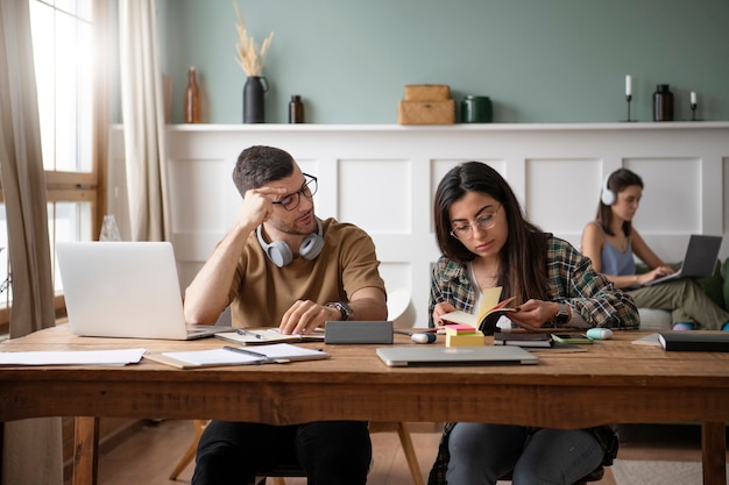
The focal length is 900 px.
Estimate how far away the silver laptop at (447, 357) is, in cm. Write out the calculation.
Endpoints: (378, 356), (532, 353)
Real size ≈ 31.5 cm
Size in the image = √((532 − 378)² + (356 − 353)²) = 154 px
Depth = focal length × real size ÷ size in the image = 900 × 31.5 ÷ 154 = 184.1 cm
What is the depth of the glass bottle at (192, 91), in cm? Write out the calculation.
Endpoints: (193, 66), (193, 123)
Real size ≈ 29.7 cm
Size in the image = 123 − 66 = 57 px
Depth = focal length × real size ÷ size in the image = 900 × 29.7 ÷ 57 = 468.9 cm
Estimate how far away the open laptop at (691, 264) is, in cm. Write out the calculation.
Endpoints: (647, 285), (722, 237)
Real size ≈ 40.7 cm
Size in the image = √((722 − 647)² + (285 − 237)²) = 89 px
Depth = focal length × real size ÷ size in the image = 900 × 40.7 ÷ 89 = 411.6 cm
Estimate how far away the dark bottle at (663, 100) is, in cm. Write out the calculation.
Endpoints: (663, 83), (663, 121)
Real size ≈ 19.0 cm
Size in the image = 121 − 83 = 38 px
Depth = focal length × real size ÷ size in the image = 900 × 19.0 ÷ 38 = 450.0 cm
